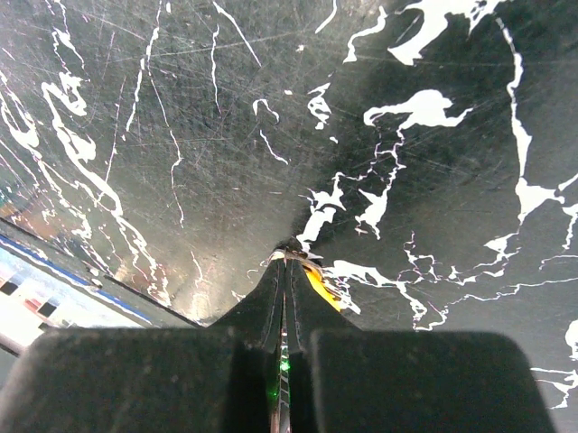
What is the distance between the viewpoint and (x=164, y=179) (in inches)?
6.05

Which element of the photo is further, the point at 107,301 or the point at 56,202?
the point at 107,301

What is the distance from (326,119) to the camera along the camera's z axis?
0.094 m

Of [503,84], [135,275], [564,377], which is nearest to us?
[503,84]

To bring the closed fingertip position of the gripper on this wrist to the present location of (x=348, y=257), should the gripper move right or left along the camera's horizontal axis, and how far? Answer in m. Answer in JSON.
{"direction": "right", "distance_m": 0.024}

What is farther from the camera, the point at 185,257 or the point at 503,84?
the point at 185,257

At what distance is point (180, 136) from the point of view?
12.6 centimetres

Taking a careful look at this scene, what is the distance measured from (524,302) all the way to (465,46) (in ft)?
0.287

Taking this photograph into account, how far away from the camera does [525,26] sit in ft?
0.200

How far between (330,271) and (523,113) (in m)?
0.097

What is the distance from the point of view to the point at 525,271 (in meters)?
0.104

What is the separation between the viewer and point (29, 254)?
43.5 cm

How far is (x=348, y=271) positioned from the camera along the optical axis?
146mm

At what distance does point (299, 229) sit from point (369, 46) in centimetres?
7.7

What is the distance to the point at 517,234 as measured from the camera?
9.5 cm

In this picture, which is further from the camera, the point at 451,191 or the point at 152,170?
the point at 152,170

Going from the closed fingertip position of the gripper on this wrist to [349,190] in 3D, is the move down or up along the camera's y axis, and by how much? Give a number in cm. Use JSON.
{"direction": "up", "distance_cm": 2.9}

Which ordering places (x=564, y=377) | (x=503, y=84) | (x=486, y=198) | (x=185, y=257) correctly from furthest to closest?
(x=185, y=257)
(x=564, y=377)
(x=486, y=198)
(x=503, y=84)

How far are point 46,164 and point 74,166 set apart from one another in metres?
0.029

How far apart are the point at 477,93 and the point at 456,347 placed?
2.37 inches

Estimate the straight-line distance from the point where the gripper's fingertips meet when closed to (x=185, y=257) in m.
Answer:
0.088

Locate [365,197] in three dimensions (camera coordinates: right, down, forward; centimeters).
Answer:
(2.3, -0.7, 11.0)

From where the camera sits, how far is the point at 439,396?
30 millimetres

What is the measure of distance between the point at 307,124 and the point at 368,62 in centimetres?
2.5

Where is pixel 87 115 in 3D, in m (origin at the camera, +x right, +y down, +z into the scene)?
(-0.082, -0.042, 0.143)

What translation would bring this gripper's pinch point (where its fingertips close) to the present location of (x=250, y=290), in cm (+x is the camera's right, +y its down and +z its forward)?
(-2.1, 2.1, 5.8)

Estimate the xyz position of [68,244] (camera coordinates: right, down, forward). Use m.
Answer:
(-0.198, 0.021, 0.314)
